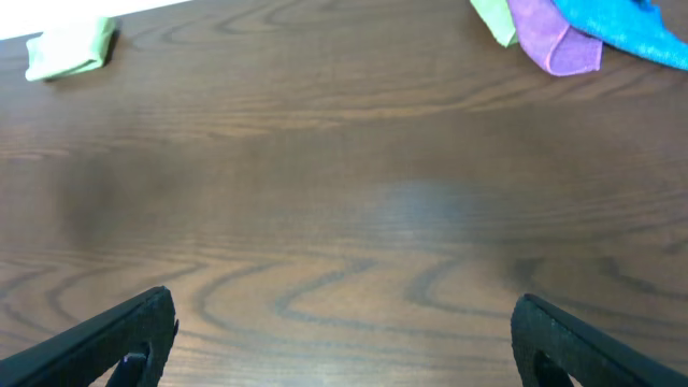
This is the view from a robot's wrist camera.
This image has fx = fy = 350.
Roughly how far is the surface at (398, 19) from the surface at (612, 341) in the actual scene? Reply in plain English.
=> They're about 52.8 cm apart.
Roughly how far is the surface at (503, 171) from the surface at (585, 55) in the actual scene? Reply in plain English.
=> They're about 17.7 cm apart.
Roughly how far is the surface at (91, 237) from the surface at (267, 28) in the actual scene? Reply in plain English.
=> They're about 40.8 cm apart.
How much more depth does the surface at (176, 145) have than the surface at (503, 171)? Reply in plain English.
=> My estimate is 12.9 cm.
